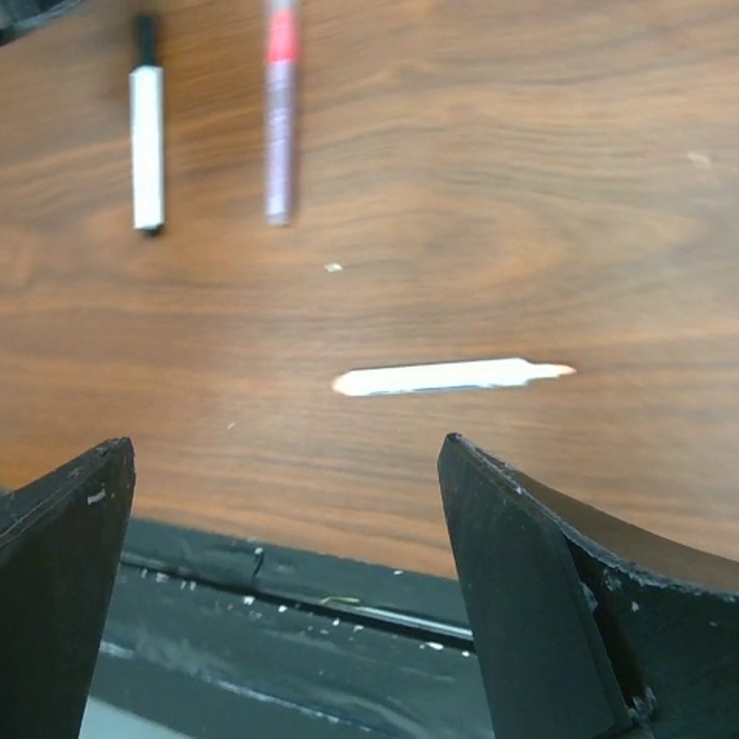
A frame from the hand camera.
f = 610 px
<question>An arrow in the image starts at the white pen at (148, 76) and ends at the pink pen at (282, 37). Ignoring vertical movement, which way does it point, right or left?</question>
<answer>right</answer>
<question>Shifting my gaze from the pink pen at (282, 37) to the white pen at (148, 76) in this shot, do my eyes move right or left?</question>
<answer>left</answer>
